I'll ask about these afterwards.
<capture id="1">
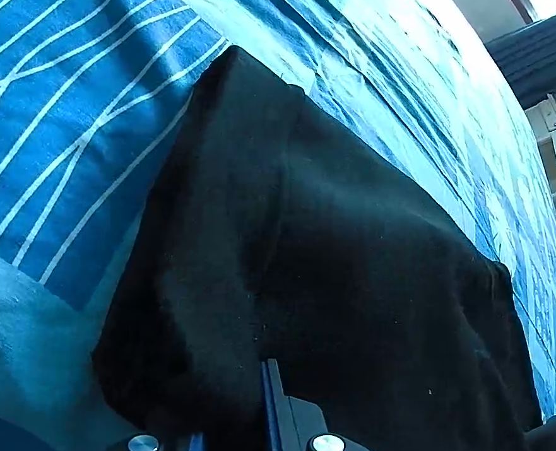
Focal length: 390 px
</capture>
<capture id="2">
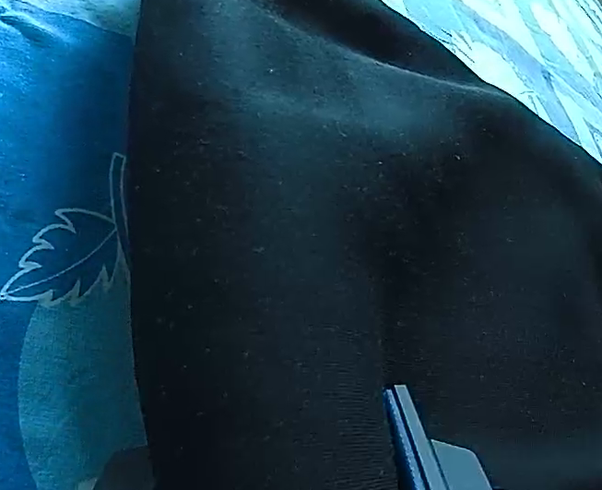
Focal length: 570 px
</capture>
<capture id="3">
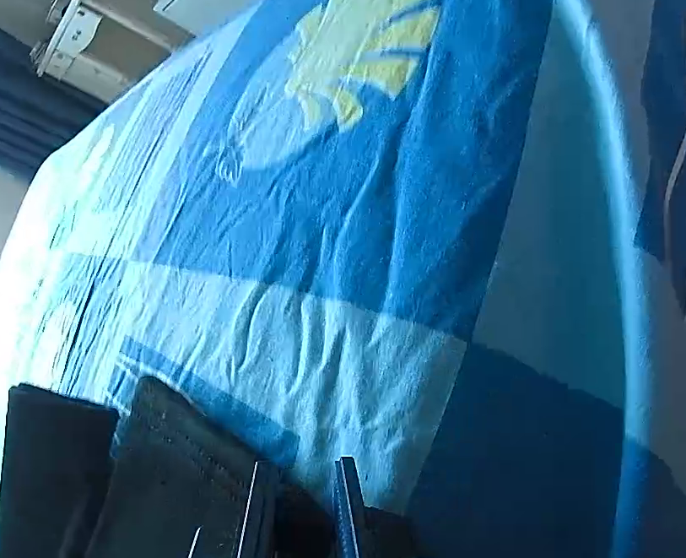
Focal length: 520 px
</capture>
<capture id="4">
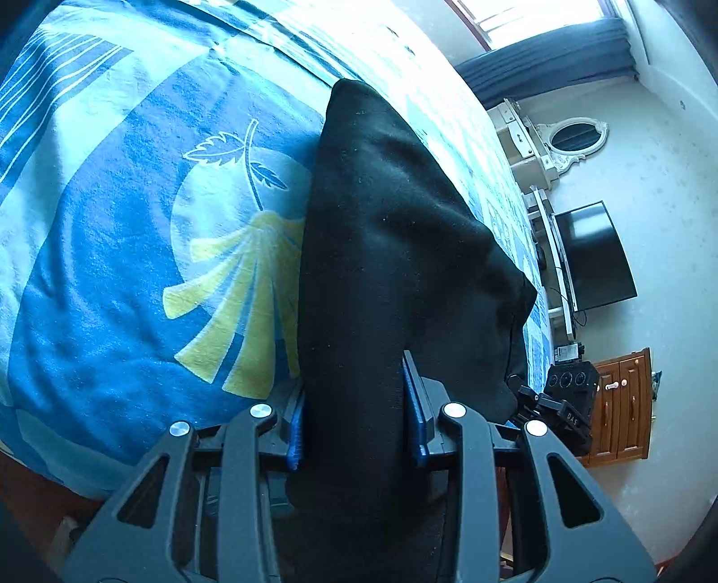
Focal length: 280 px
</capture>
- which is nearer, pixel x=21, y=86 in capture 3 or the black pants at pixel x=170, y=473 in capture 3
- the black pants at pixel x=170, y=473 in capture 3
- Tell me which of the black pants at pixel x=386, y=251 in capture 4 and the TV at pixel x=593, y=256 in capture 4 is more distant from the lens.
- the TV
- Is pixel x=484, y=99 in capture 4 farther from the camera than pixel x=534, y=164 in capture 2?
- yep
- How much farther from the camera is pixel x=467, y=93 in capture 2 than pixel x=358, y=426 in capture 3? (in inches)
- 2.1 inches
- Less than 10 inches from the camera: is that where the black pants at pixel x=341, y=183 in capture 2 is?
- yep
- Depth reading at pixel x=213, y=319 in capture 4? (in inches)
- about 4.3 inches
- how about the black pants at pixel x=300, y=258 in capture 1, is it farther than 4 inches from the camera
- yep
